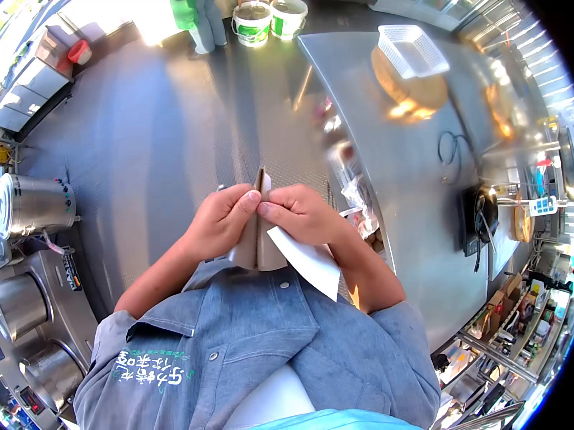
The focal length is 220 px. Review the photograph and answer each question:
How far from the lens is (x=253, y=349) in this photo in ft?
0.629

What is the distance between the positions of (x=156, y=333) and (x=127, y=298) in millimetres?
122

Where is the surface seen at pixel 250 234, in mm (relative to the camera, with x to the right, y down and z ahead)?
(-53, 29, 320)

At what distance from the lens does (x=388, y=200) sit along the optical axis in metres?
0.808

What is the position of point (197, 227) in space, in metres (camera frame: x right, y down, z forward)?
(-0.119, 0.017, 0.279)

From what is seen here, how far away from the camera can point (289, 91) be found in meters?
1.456

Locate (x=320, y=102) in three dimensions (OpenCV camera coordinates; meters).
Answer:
(0.231, -0.721, 1.281)

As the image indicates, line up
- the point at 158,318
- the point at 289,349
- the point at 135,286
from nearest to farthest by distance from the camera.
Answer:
the point at 289,349 < the point at 158,318 < the point at 135,286

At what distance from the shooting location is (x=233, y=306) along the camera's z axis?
0.294 metres

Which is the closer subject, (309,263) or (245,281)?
(309,263)

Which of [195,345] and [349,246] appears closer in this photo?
[195,345]

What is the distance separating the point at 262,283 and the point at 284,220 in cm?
12.6

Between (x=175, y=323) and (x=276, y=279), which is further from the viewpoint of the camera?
(x=276, y=279)

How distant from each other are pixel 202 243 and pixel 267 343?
0.152m

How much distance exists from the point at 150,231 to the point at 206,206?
154.1 centimetres

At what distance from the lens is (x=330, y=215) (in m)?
0.313

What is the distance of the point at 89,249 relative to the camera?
130.5 cm

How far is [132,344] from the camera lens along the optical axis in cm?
19.3

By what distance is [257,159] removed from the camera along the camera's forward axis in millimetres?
1452

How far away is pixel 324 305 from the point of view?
30.6 cm

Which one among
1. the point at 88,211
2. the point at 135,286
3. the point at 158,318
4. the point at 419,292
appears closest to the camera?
the point at 158,318

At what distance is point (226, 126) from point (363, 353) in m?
1.543

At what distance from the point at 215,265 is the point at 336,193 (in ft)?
3.811
